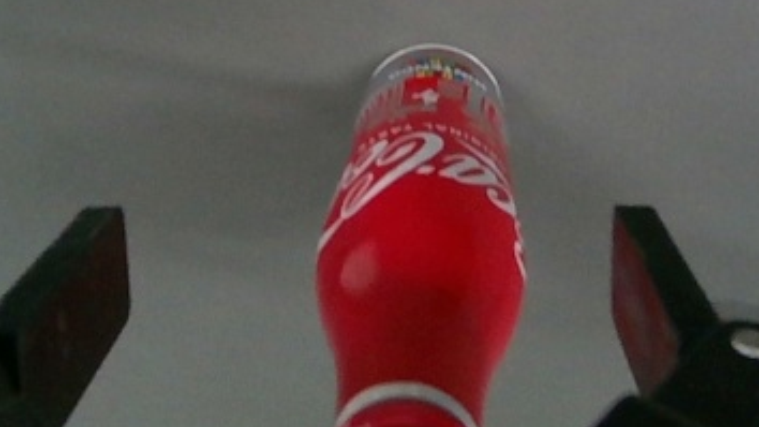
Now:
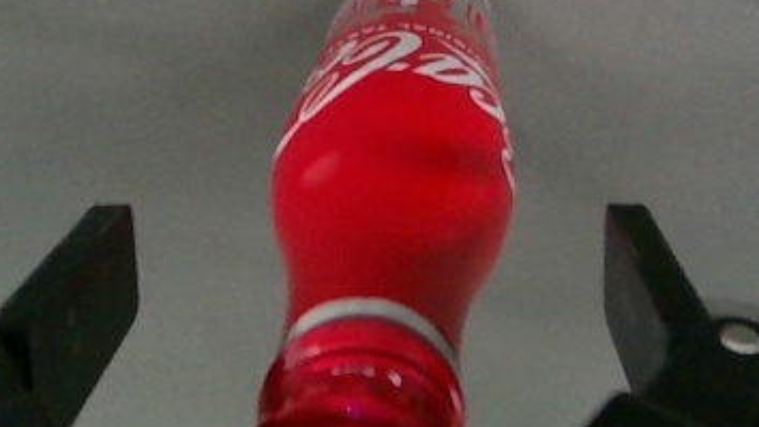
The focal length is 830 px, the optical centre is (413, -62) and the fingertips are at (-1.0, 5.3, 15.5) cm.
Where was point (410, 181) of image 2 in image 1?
[438, 276]
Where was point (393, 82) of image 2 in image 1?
[421, 185]
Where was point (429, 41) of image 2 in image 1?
[450, 142]
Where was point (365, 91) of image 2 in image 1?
[397, 193]
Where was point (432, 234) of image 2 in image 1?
[456, 324]
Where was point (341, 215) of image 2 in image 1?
[381, 307]
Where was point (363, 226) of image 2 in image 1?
[399, 317]
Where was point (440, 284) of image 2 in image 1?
[464, 366]
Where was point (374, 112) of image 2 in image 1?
[406, 214]
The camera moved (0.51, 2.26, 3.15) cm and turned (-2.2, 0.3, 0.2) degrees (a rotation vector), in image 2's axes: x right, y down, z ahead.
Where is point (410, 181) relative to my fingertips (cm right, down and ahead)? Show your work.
In image 1: (438, 276)
Lens distortion: small
Without the rotation = (438, 276) rotated by (2.2, -0.3, -0.2) degrees = (434, 239)
Shift in y = 239 − 181 = 58 px
Pixels from centre = 239 − (-62) = 301 px
Depth = (focal length × move down − pixels from centre × move ahead) ÷ shift = (830 × 2.26 − 301 × 3.15) ÷ 58 = (1875.8 − 948.15) ÷ 58 = 927.65 ÷ 58 = 16.0 cm
Right of the camera = (x − centre x) × depth ÷ focal length = (410 − 413) × 16.0 ÷ 830 = -0.1 cm
Down from the camera = (y − centre y) × depth ÷ focal length = (181 − (-62)) × 16.0 ÷ 830 = 4.7 cm
From the fingertips = (right, down, depth) − fingertips = (-0.1, 4.7, 16.0) − (-1.0, 5.3, 15.5) = (0.9, -0.6, 0.5) cm
Is that point where the fingertips would close? maybe
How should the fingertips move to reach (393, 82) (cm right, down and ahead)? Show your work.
In image 1: (421, 185)
Lens distortion: small
Without the rotation = (421, 185) rotated by (2.2, -0.3, -0.2) degrees = (417, 151)
Shift in y = 151 − 82 = 69 px
Pixels from centre = 151 − (-62) = 213 px
Depth = (focal length × move down − pixels from centre × move ahead) ÷ shift = (830 × 2.26 − 213 × 3.15) ÷ 69 = (1875.8 − 670.95) ÷ 69 = 1204.85 ÷ 69 = 17.5 cm
Right of the camera = (x − centre x) × depth ÷ focal length = (393 − 413) × 17.5 ÷ 830 = -0.4 cm
Down from the camera = (y − centre y) × depth ÷ focal length = (82 − (-62)) × 17.5 ÷ 830 = 3.0 cm
From the fingertips = (right, down, depth) − fingertips = (-0.4, 3.0, 17.5) − (-1.0, 5.3, 15.5) = (0.6, -2.3, 2.0) cm
Is that point where the fingertips would close? no
